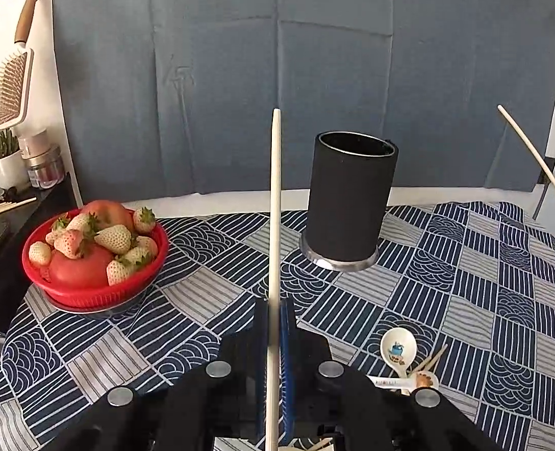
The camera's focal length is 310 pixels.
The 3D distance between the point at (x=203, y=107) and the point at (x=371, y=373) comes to 45 cm.
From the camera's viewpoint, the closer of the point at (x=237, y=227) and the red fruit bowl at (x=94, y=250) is the red fruit bowl at (x=94, y=250).
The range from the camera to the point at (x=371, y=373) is 28 cm.
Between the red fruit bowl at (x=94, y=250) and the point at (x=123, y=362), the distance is 12 cm.
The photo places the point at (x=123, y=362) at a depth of 26 cm.
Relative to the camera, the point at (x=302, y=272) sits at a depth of 40 cm.
